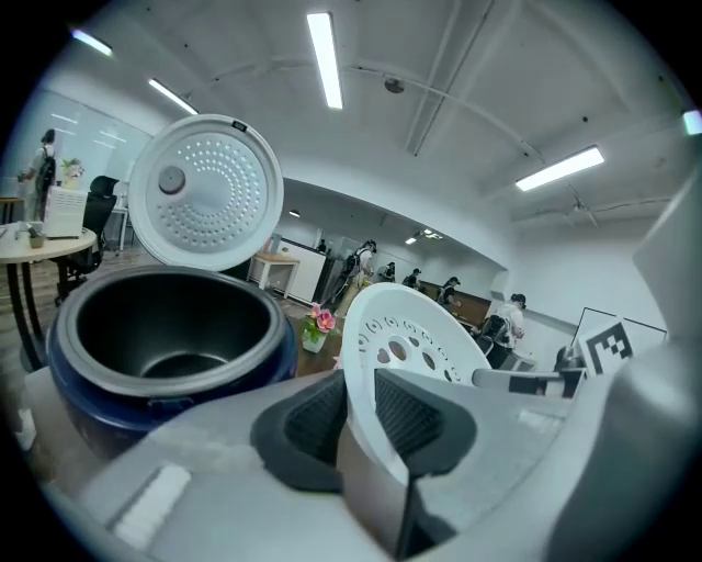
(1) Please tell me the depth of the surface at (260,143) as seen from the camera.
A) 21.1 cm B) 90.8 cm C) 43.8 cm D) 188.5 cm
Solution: A
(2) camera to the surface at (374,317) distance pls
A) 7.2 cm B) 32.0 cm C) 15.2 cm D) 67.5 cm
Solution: C
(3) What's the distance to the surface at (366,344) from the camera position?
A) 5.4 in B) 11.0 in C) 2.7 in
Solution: A
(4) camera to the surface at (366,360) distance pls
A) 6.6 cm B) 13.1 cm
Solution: B
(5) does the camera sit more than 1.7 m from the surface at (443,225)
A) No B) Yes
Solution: B
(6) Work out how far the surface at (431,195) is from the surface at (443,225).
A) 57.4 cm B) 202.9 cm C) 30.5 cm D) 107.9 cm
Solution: A
